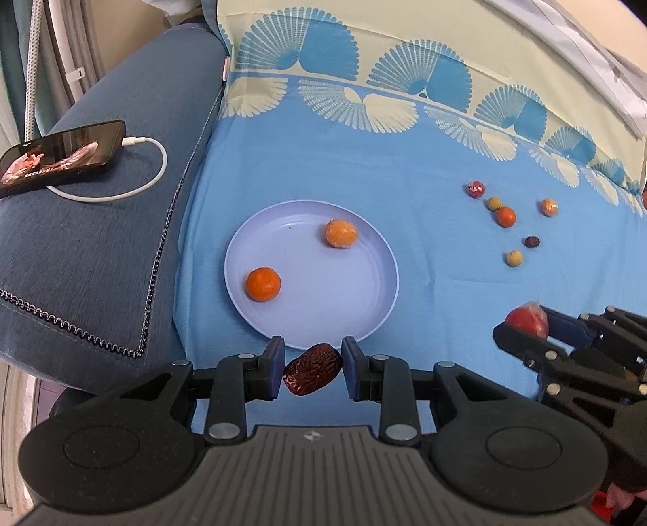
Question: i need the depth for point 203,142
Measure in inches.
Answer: 17.0

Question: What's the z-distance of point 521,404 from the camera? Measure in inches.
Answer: 2.4

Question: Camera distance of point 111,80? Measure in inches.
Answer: 11.3

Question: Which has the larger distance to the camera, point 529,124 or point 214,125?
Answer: point 529,124

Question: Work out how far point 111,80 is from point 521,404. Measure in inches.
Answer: 20.1

